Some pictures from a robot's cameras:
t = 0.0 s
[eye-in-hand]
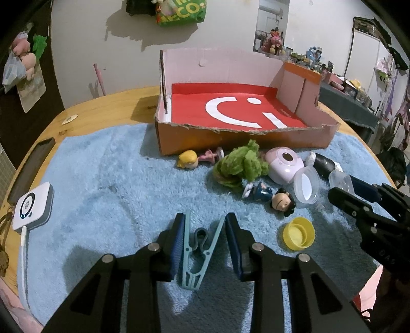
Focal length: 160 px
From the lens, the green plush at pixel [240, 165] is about 5.1in away.
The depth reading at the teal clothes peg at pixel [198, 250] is 4.5in.
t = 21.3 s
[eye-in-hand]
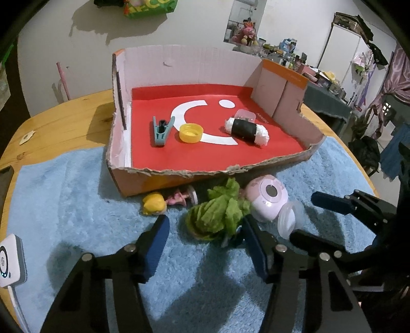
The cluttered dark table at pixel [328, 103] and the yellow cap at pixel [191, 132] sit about 51.0in from each other.
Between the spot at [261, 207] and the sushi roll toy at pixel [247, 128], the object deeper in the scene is the sushi roll toy at pixel [247, 128].
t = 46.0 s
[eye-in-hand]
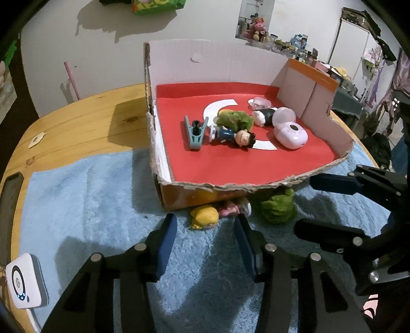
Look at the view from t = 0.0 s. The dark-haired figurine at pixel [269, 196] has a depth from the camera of 5.4in.
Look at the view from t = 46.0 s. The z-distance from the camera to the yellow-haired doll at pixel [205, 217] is 4.5in.
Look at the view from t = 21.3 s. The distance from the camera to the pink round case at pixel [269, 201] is 5.4in.
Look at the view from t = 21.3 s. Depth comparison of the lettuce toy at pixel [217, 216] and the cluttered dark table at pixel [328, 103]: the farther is the cluttered dark table.
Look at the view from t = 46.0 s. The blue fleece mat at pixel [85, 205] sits 4.7in from the camera.
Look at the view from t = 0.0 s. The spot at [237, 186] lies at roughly 5.7in from the camera.
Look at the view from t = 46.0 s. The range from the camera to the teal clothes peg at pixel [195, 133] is 7.1in.
